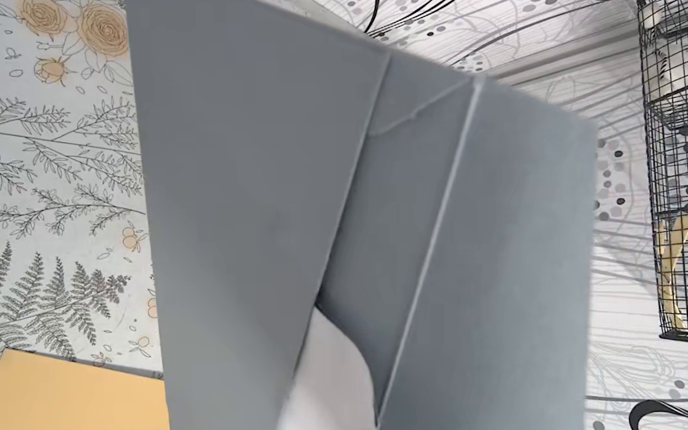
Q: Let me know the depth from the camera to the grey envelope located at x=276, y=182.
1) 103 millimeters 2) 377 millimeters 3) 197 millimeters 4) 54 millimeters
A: 1) 103 millimeters
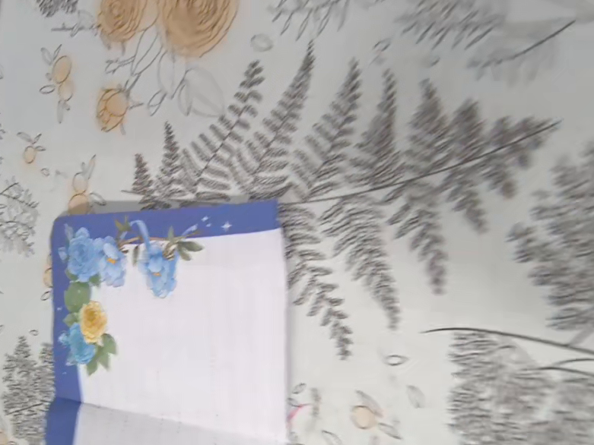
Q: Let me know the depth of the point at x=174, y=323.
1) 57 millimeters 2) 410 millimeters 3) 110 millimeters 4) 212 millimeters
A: 4) 212 millimeters
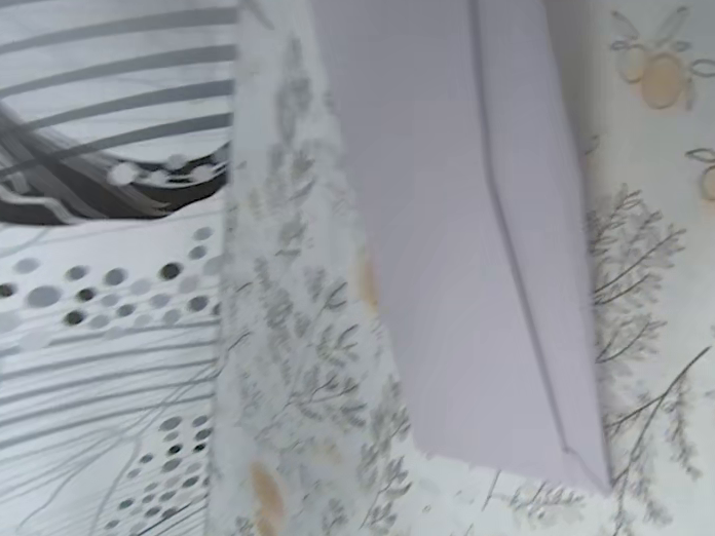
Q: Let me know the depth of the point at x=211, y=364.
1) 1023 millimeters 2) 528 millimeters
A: 2) 528 millimeters
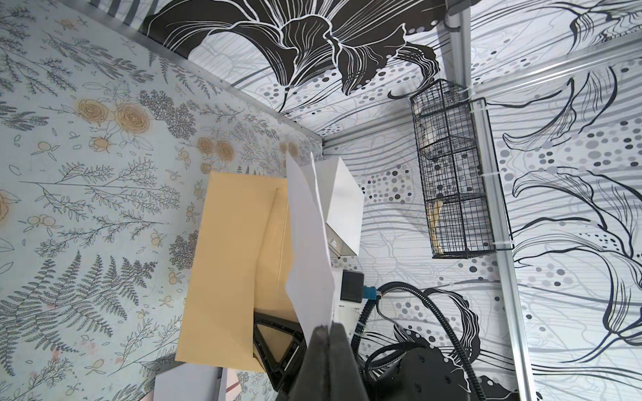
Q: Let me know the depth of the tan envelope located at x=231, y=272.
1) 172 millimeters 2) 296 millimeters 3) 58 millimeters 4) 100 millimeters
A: 2) 296 millimeters
